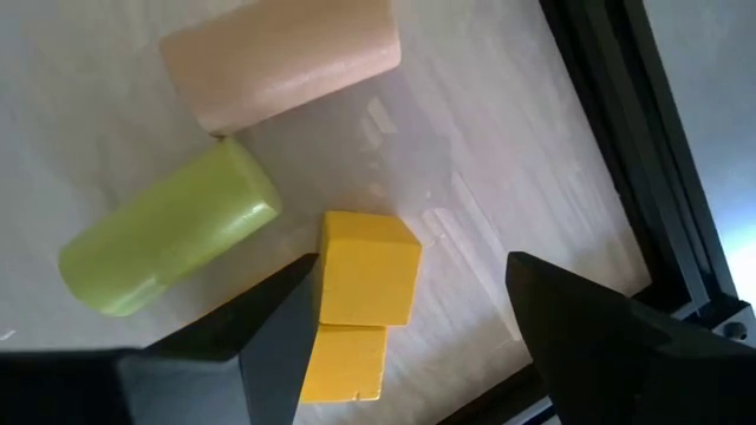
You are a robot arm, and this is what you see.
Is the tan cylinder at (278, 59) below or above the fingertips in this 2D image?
The tan cylinder at (278, 59) appears above the fingertips in the 2D image.
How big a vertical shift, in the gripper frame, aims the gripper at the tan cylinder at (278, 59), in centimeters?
Estimate: 5.8cm up.
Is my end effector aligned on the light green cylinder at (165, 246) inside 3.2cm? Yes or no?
No.
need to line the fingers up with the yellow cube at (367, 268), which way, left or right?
I'd say left.
